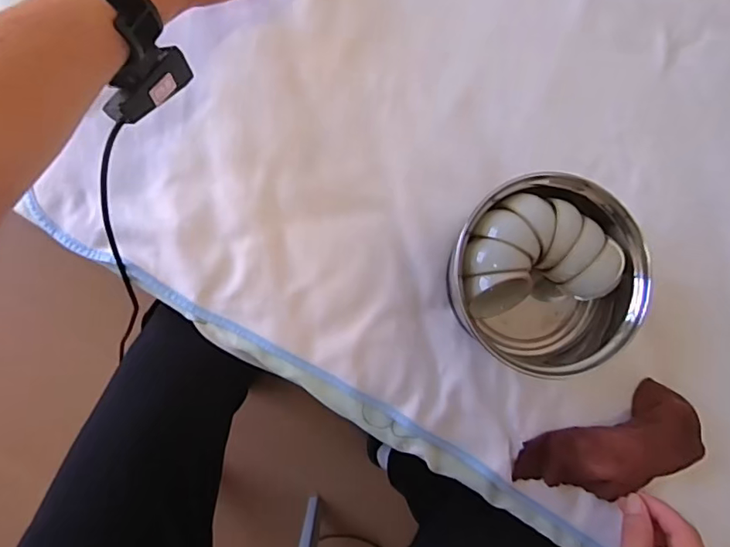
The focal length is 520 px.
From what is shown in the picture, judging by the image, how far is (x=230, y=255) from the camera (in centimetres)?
47.2

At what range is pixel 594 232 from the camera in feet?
1.417

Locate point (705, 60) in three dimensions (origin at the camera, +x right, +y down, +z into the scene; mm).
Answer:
(343, -215, 529)

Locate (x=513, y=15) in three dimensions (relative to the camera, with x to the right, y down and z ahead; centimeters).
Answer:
(14.2, -24.6, 50.0)

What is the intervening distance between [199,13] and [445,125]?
248 millimetres

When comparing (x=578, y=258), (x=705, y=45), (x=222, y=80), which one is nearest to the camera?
(x=578, y=258)

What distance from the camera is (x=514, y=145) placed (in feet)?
1.670

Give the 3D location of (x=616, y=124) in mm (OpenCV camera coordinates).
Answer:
(251, -149, 524)

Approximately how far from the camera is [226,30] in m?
0.484

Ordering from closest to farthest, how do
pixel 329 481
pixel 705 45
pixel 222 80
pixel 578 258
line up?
pixel 578 258
pixel 222 80
pixel 705 45
pixel 329 481

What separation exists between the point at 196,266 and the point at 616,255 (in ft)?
1.184

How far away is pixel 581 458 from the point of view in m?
0.487

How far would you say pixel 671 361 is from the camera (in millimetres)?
526

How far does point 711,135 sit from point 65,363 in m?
1.161

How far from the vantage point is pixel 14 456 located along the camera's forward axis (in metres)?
1.019

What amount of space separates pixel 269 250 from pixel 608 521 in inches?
16.37

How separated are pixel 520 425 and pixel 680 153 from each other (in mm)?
315

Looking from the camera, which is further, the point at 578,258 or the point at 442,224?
the point at 442,224

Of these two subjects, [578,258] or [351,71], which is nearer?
[578,258]

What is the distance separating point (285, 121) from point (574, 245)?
276 mm

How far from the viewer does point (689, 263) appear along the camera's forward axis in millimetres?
529

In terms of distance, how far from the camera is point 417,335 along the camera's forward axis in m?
0.488

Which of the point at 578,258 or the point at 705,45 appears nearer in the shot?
the point at 578,258
